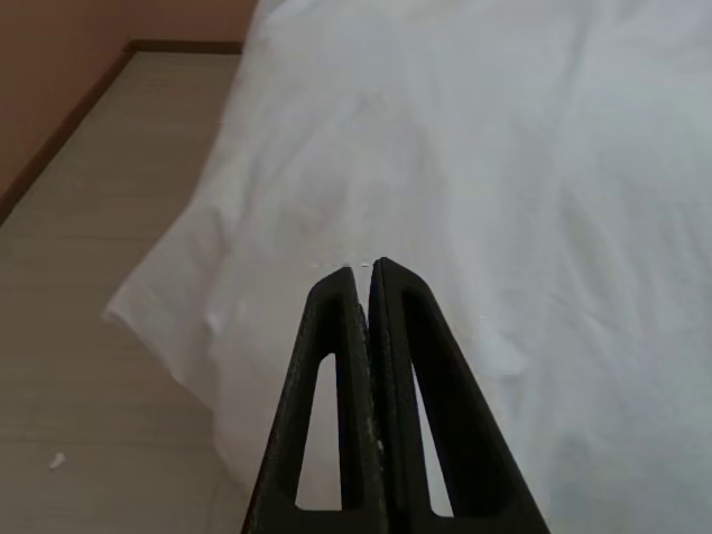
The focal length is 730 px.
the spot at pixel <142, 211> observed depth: 64.9 in
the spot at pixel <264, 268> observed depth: 20.9 in
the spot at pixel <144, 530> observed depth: 35.2 in
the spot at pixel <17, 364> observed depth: 45.4 in
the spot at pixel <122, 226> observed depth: 62.5 in
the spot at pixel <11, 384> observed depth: 43.6 in
